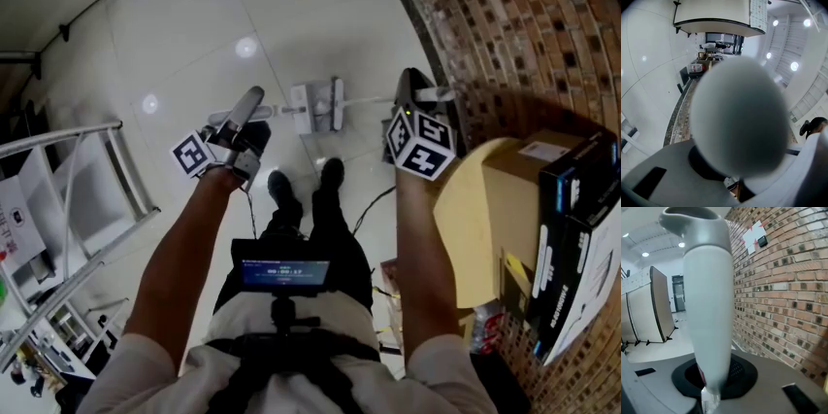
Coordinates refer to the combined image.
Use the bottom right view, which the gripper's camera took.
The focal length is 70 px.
Estimate how far from the lens point column 675, row 273 is. Tell me briefly.
4.61 m, roughly.
Checking: how far is point column 671, row 332 from my camera right now? Tell me briefly.
Approximately 1.64 m.
Camera distance of point column 665, row 339? Tell me briefly.
It's roughly 1.24 m from the lens.
Which is closer: point column 766, row 349, point column 753, row 338? Tell me briefly.
point column 766, row 349
distance camera point column 742, row 270
Tell me briefly.
Maybe 0.78 m.
Estimate the real-world distance between point column 682, row 277 and point column 766, row 349. Tell me briefly.
About 6.83 m, straight-line.
